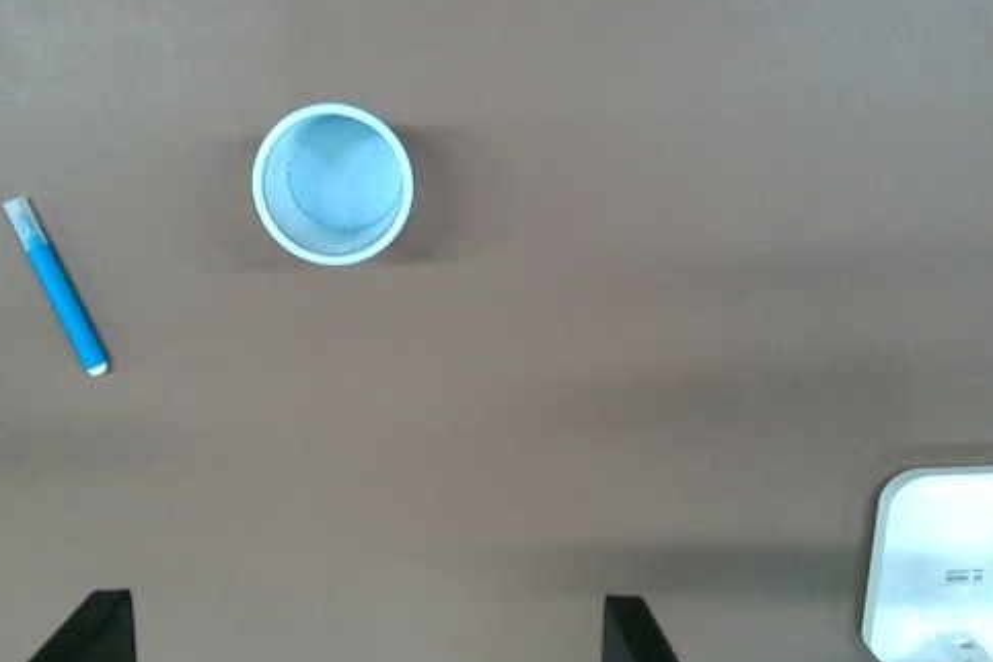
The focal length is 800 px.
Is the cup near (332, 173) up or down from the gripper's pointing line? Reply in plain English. In the gripper's own frame, the vertical direction toward the cup near (332, 173) is up.
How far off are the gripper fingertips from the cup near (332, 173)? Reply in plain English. The cup near (332, 173) lies roughly 410 millimeters from the fingertips.
